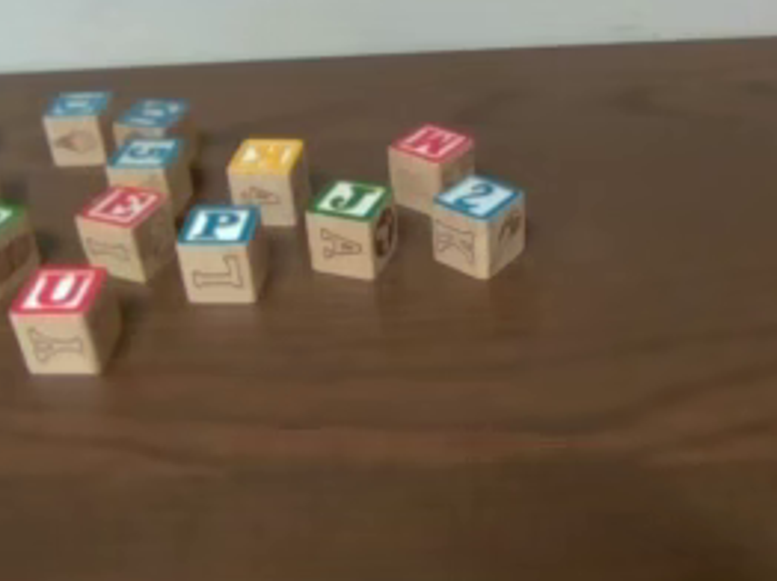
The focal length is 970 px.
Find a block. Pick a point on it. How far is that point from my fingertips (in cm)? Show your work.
Where the fingertips would meet: at (403, 553), depth ≈ 9.5 cm
Block: at (63, 312), depth ≈ 35.9 cm
Forward = object depth - fingertip depth = 35.9 - 9.5 = 26.4 cm
Right of the fingertips ≈ -12.7 cm
Down from the fingertips ≈ 0.7 cm
Total distance = sqrt(forward^2 + right^2 + down^2) = sqrt(26.4^2 + (-12.7)^2 + 0.7^2) = 29.3 cm
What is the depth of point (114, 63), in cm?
63.6
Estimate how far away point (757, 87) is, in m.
0.549
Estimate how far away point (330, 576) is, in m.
0.289
